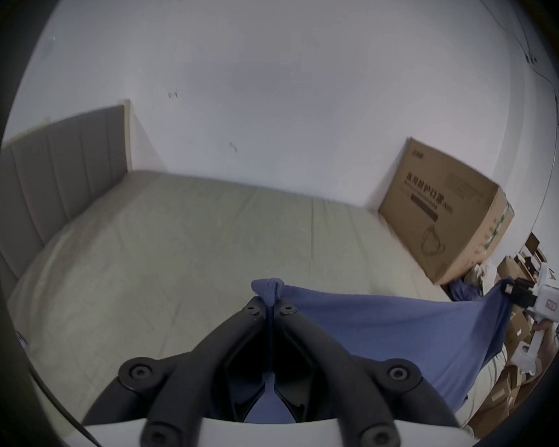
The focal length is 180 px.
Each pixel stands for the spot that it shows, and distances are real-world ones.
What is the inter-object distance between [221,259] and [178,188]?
0.449 metres

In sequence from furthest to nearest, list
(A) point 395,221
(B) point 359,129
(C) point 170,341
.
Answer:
(A) point 395,221 > (B) point 359,129 > (C) point 170,341

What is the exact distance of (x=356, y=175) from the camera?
0.941m

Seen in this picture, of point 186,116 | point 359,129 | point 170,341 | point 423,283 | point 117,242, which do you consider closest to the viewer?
point 170,341

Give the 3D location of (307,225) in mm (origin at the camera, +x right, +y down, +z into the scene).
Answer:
(110, 8, 714)

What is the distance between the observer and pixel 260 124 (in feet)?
2.486

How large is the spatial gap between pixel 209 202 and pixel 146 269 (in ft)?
1.223

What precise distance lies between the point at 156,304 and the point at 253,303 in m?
0.352

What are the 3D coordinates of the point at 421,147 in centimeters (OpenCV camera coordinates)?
(76.0, -39.5, 73.3)

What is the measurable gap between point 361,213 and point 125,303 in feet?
3.444

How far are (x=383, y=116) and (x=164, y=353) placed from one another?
120.9cm

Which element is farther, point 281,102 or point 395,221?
point 395,221

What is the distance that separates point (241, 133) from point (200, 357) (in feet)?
2.859

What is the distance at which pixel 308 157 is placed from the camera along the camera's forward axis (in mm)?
869

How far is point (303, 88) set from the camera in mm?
672

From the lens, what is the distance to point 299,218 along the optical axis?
74.2cm

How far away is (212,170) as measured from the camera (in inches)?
33.97

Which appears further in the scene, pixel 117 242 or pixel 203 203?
pixel 203 203

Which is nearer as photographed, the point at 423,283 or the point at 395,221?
the point at 423,283

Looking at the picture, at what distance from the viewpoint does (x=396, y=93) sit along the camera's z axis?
66.9 centimetres

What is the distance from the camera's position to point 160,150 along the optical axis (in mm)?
760

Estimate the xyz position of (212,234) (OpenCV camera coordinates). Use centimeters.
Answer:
(-20.5, 3.5, 53.8)

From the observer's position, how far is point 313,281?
0.489 metres
